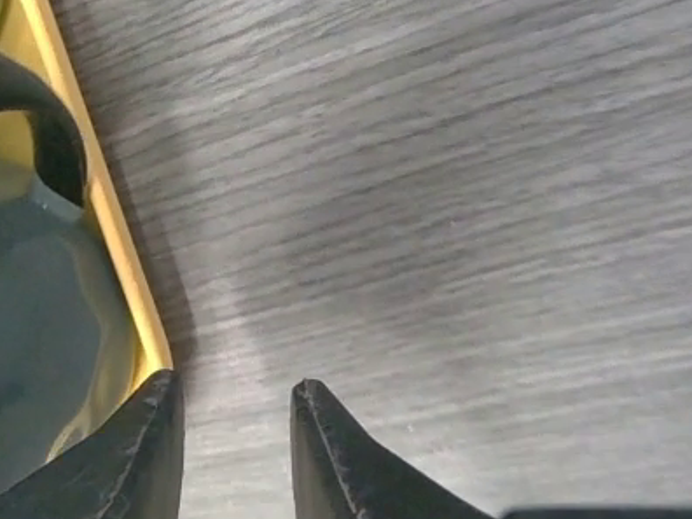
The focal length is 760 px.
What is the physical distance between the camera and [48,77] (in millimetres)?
166

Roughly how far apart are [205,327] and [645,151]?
10.0cm

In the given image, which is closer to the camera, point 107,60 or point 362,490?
point 362,490

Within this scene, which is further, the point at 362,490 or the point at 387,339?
the point at 387,339

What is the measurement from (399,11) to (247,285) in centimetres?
6.6

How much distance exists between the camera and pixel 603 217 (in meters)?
0.15

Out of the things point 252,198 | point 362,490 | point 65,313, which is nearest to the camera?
point 362,490

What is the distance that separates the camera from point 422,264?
6.38 inches

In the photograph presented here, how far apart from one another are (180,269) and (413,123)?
6.3 centimetres

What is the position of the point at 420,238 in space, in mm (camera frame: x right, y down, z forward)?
(15, -4, 161)

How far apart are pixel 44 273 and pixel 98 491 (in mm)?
69

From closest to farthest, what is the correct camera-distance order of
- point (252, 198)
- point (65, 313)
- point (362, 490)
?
point (362, 490), point (65, 313), point (252, 198)

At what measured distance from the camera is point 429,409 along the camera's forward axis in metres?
0.17

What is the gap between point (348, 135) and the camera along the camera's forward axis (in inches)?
6.27

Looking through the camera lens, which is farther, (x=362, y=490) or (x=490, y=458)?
(x=490, y=458)

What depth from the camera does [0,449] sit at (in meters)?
0.12

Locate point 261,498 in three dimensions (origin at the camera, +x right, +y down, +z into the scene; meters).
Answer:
(-0.021, 0.060, 0.185)

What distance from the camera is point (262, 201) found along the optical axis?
167mm

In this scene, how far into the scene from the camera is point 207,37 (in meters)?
0.16

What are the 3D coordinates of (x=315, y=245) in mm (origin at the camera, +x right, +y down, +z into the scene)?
(-7, -3, 166)

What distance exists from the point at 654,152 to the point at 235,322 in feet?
0.30

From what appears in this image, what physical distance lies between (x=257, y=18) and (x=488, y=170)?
56 millimetres

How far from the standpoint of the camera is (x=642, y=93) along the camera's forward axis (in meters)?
0.15
